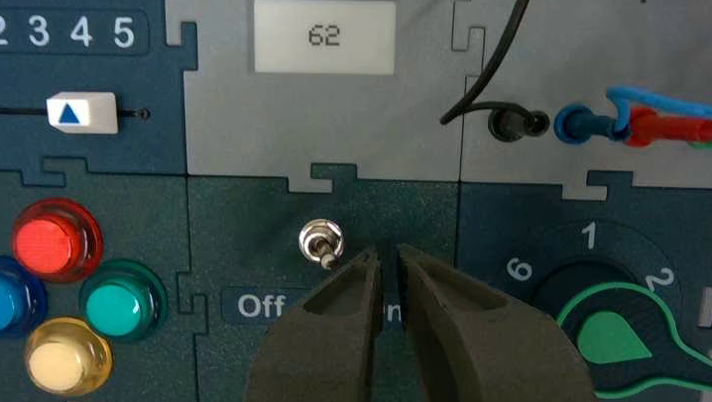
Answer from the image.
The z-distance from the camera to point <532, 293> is 161 millimetres.
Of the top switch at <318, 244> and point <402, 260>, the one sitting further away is the top switch at <318, 244>.
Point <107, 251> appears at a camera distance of 163 millimetres.
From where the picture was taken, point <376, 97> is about 150 millimetres away.
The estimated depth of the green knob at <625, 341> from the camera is 141 millimetres.
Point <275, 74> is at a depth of 149 millimetres.
